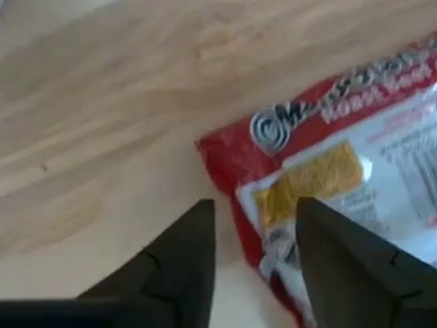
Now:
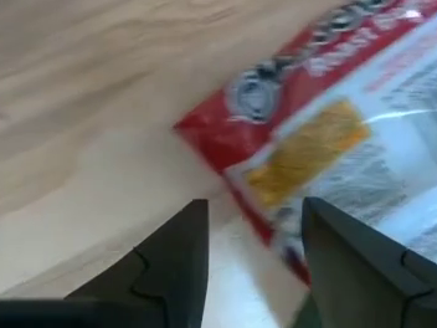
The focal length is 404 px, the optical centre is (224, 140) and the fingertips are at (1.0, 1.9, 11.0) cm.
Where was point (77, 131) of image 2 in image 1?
[106, 178]
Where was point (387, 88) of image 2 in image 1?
[387, 142]
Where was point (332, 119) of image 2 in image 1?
[334, 161]
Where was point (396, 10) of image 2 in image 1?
[405, 77]
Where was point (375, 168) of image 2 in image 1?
[365, 212]
